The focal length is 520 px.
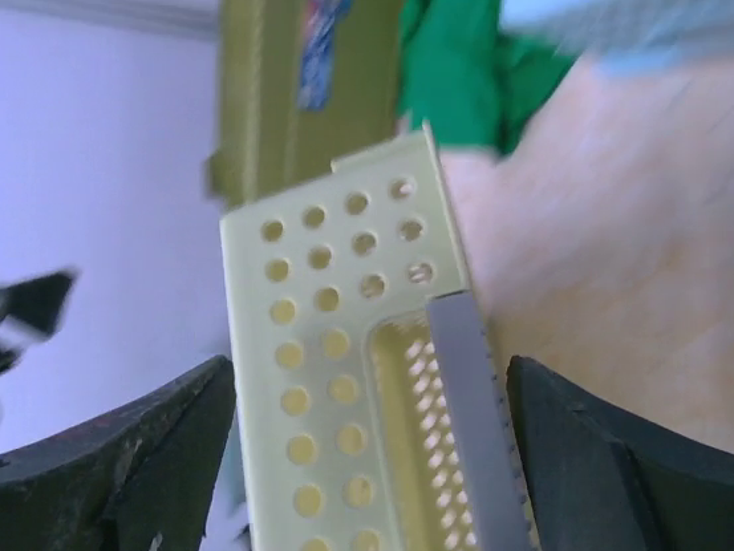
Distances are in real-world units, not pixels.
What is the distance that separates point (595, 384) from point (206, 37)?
2.816ft

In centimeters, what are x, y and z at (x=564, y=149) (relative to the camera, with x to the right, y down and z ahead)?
(12.8, -8.1, 33.3)

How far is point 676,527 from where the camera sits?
0.064m

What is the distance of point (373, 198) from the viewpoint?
15.7 cm

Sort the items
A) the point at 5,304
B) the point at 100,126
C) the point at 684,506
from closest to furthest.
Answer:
the point at 684,506 < the point at 5,304 < the point at 100,126

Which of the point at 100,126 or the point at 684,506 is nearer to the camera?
the point at 684,506

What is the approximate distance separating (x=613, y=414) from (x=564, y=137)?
0.277m

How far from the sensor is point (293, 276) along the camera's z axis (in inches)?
6.21

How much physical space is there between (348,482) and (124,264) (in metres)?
0.807

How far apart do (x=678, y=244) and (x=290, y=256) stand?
0.214m

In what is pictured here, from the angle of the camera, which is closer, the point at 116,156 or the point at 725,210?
the point at 725,210

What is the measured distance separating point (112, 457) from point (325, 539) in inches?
2.92

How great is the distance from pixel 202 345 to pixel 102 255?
0.211m

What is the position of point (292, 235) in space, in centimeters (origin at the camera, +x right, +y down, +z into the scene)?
(-2.3, -1.2, 16.2)

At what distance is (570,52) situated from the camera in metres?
0.324

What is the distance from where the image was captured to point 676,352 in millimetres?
268

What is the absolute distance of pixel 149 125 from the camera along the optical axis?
2.837 feet

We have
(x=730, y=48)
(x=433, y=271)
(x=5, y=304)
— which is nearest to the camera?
(x=433, y=271)

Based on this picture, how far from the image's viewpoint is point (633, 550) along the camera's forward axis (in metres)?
0.074

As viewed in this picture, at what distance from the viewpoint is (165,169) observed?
0.873m

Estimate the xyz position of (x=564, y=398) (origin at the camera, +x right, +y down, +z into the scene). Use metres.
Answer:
(0.041, 0.025, 0.104)

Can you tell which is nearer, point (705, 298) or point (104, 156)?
point (705, 298)

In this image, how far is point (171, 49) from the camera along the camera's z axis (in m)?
0.882
